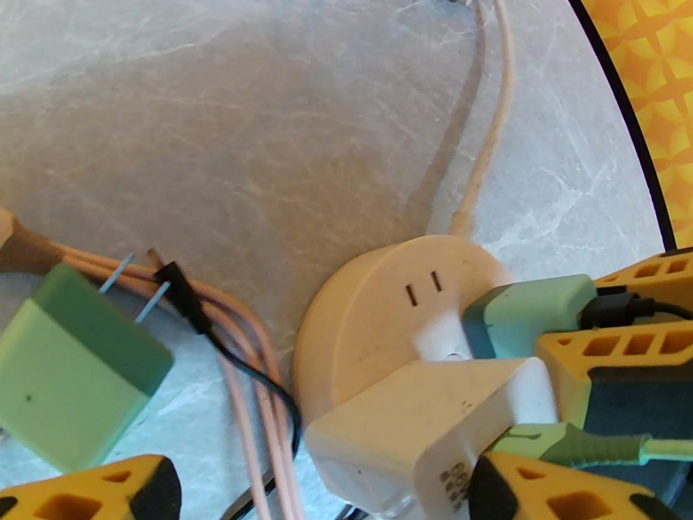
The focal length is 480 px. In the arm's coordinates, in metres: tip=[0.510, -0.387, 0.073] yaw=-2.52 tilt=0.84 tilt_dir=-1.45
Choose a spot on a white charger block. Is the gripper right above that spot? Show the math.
White charger block: pixel (397, 450)
Going straight down, the gripper lands at: (198, 420)
Gap right in the picture ≈ 0.023 m
Gap up in the picture ≈ 0.000 m
Picture right, in the arm's axes = (cos(yaw), sin(yaw)) = (cos(-2.52), sin(-2.52)) = (-0.813, -0.582)
Picture up, in the arm's axes = (-sin(yaw), cos(yaw)) = (0.582, -0.813)
Move = gap right · picture right + gap up · picture up = 0.023 · (-0.813, -0.582) + 0.000 · (0.582, -0.813) = (-0.019, -0.013) m
New position = tip + move = (0.510, -0.387) + (-0.019, -0.013) = (0.491, -0.400) m
Length of the move = √((-0.019)² + (-0.013)²) = 0.023 m
Lined up (within 0.02 m)? 0.023 ≥ 0.02, so no
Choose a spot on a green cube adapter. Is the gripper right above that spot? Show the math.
Green cube adapter: pixel (72, 369)
Going straight down, the gripper lands at: (198, 420)
Gap right in the picture ≈ -0.041 m
Gap up in the picture ≈ 0.016 m
Picture right, in the arm's axes = (cos(yaw), sin(yaw)) = (cos(-2.52), sin(-2.52)) = (-0.813, -0.582)
Picture up, in the arm's axes = (-sin(yaw), cos(yaw)) = (0.582, -0.813)
Move = gap right · picture right + gap up · picture up = -0.041 · (-0.813, -0.582) + 0.016 · (0.582, -0.813) = (0.043, 0.011) m
New position = tip + move = (0.510, -0.387) + (0.043, 0.011) = (0.553, -0.376) m
Length of the move = √(0.043² + 0.011²) = 0.044 m
Lined up (within 0.02 m)? 0.044 ≥ 0.02, so no
